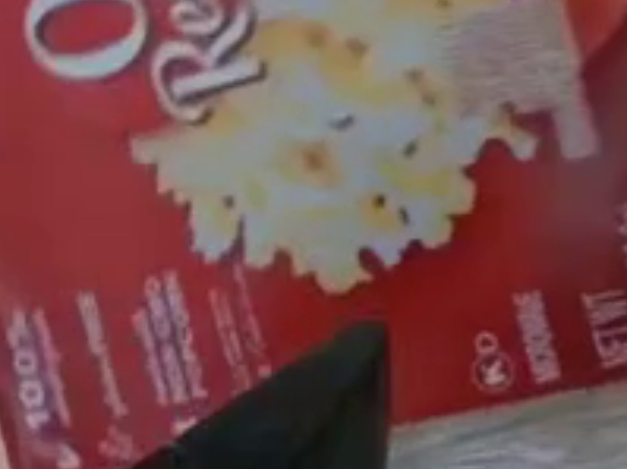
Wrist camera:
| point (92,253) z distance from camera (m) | 0.141 |
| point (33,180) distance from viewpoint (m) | 0.144 |
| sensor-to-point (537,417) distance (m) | 0.127 |
